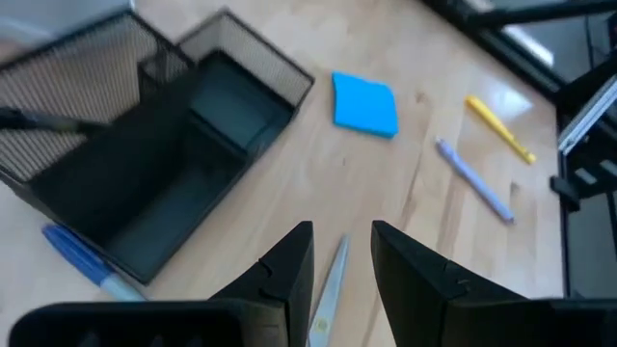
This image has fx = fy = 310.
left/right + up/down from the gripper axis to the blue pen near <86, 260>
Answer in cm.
left by 15.3cm, down by 6.2cm
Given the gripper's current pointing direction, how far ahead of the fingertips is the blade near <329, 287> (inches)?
4.4in
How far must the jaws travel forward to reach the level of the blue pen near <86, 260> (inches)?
2.7in
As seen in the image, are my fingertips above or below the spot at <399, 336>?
above
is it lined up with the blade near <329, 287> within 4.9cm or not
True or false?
false
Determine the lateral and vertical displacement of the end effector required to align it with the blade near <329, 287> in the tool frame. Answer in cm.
right by 0.4cm, down by 11.6cm
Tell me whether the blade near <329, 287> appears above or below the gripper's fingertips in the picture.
below
